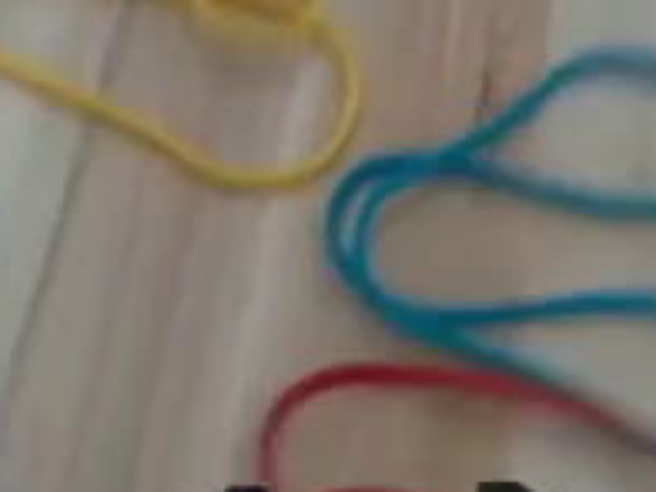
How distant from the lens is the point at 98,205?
7.07 inches

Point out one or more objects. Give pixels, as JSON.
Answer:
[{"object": "yellow band", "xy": [152, 15]}, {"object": "teal band", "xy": [466, 162]}]

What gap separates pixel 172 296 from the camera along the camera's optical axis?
0.563ft

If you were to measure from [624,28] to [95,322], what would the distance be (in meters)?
0.112

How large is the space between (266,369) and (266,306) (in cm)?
1.1

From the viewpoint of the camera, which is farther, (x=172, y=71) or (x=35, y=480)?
(x=172, y=71)

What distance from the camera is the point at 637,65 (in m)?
0.204

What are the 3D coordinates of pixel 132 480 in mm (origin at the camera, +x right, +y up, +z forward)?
(-29, -34, 155)

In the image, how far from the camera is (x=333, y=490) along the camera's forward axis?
0.155 meters

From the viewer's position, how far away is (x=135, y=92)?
0.193 metres

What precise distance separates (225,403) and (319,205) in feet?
0.127

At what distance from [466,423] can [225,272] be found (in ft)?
0.148

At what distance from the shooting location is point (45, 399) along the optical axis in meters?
0.161

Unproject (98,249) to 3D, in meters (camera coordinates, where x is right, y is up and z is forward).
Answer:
(-0.037, -0.001, 0.175)

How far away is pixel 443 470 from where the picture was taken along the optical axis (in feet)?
0.524

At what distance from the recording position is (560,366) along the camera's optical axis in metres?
0.170

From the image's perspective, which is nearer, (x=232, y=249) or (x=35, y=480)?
(x=35, y=480)
